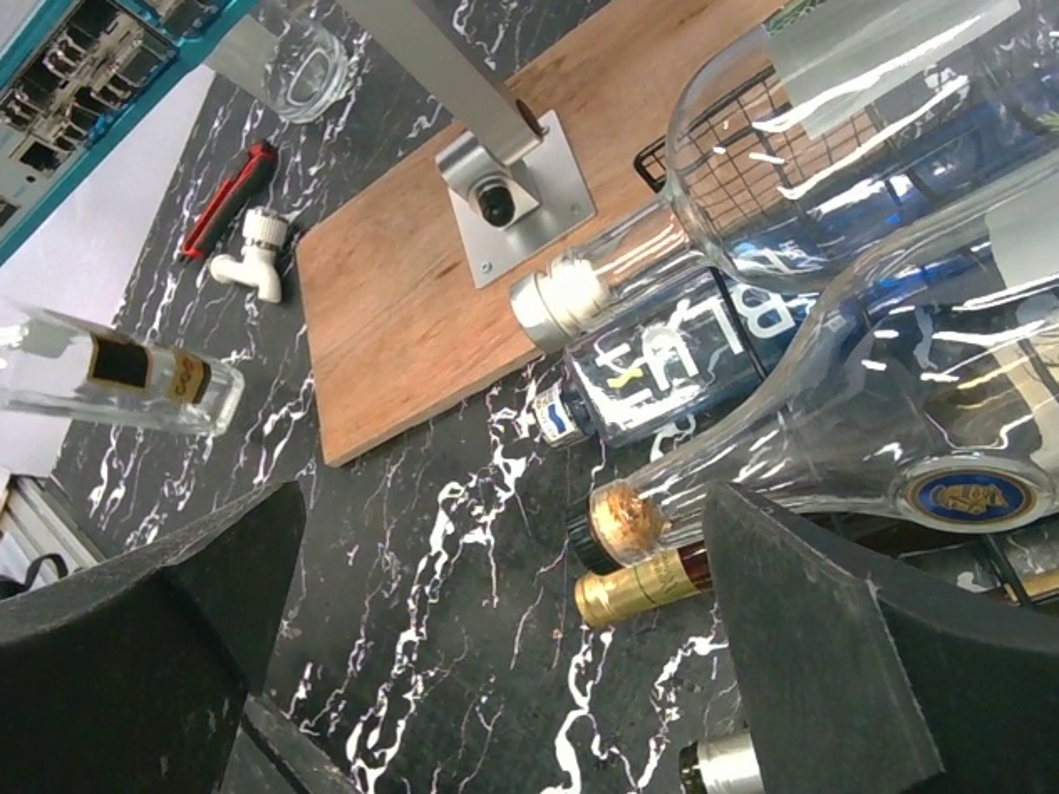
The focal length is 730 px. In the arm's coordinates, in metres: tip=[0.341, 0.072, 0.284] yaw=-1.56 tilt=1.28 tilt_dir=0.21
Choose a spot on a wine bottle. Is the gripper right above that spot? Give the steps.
Wine bottle: pixel (991, 387)
Where the gripper would land: (799, 585)
Offset right in the picture ≈ 0.090 m
Offset up in the picture ≈ 0.030 m
Picture right, in the arm's axes = (cos(yaw), sin(yaw)) = (cos(-1.56), sin(-1.56)) = (0.011, -1.000)
Picture up, in the arm's axes = (-sin(yaw), cos(yaw)) = (1.000, 0.011)
Move = offset right · picture right + offset up · picture up = 0.090 · (0.011, -1.000) + 0.030 · (1.000, 0.011) = (0.031, -0.090) m
New position = tip + move = (0.341, 0.072) + (0.031, -0.090) = (0.372, -0.018) m
Length of the move = √(0.031² + (-0.090)²) = 0.095 m
Lined up (within 0.02 m)? 0.095 ≥ 0.02, so no
